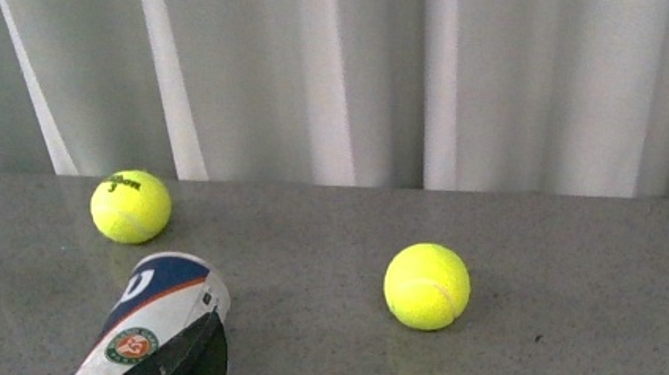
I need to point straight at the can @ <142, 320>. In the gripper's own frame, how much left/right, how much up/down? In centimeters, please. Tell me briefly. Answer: It's 19.3 centimeters left and 20.5 centimeters down.
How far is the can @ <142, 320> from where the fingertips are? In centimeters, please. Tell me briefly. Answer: I'd put it at 36.6 centimeters.
